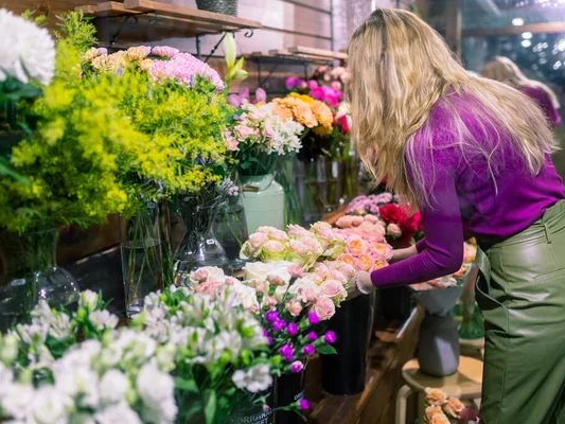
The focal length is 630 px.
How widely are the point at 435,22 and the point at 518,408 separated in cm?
178

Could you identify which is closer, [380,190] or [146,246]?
[146,246]

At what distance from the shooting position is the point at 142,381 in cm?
66

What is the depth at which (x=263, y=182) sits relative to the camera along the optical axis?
169 centimetres

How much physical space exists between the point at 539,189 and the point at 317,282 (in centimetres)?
57

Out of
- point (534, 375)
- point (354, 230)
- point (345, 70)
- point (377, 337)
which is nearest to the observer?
point (534, 375)

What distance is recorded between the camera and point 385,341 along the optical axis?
2161 millimetres

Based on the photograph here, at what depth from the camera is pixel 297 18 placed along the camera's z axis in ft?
8.19

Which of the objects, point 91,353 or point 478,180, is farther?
point 478,180

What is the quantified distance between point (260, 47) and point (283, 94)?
0.26 m

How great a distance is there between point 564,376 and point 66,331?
1.20 m

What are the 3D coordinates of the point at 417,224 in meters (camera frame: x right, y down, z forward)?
(0.44, 0.04, 2.06)

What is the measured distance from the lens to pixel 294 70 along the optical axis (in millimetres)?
2509

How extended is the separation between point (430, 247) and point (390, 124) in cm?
30

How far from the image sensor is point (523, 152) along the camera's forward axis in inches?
54.7

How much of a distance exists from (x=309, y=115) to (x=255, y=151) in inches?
13.7

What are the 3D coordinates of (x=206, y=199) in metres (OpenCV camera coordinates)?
(-0.17, -0.03, 1.38)

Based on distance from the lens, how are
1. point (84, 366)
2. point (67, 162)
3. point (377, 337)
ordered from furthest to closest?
point (377, 337) → point (67, 162) → point (84, 366)

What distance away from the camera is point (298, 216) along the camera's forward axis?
2031 millimetres

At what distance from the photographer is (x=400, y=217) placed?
203 cm

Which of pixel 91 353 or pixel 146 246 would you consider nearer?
pixel 91 353

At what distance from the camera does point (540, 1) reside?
2.95 metres

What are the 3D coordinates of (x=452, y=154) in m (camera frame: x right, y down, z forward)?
(0.36, -0.12, 1.34)
